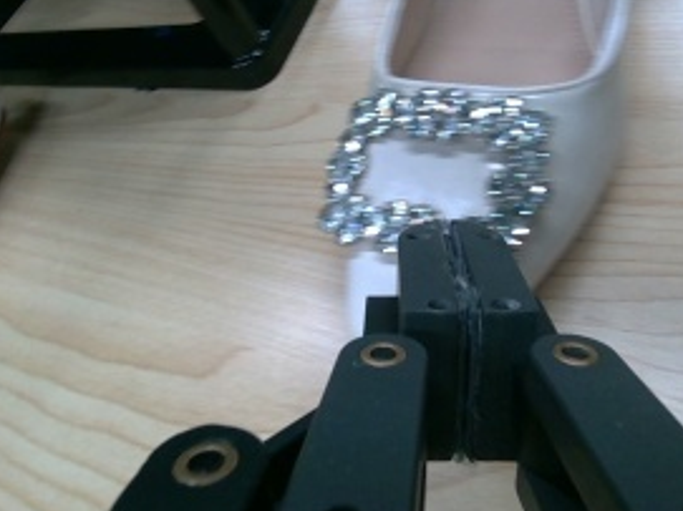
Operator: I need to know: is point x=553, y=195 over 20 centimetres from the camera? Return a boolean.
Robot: false
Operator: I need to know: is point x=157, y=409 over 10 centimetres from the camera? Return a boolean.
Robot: true
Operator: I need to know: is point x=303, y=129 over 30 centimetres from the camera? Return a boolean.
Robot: false
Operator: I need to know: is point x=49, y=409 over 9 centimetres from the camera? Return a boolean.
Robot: true
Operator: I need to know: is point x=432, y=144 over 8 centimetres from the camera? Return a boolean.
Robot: true
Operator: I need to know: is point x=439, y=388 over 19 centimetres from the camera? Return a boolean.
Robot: false
